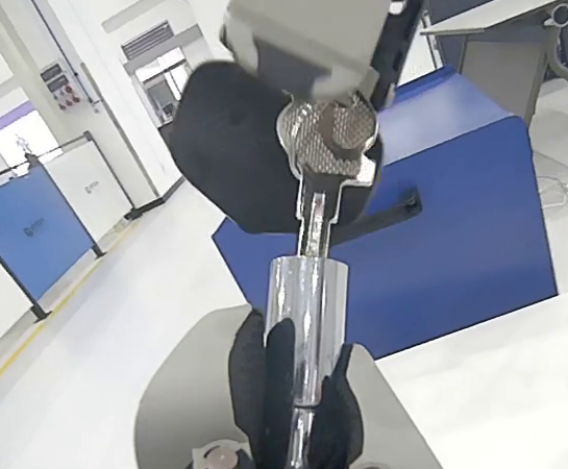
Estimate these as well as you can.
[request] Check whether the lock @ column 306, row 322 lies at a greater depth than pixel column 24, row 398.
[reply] nope
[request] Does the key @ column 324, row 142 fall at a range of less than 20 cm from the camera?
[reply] yep
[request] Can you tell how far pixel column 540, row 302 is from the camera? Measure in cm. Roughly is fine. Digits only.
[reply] 61
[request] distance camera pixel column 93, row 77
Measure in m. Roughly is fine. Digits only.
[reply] 5.47
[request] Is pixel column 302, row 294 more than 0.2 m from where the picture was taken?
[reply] nope
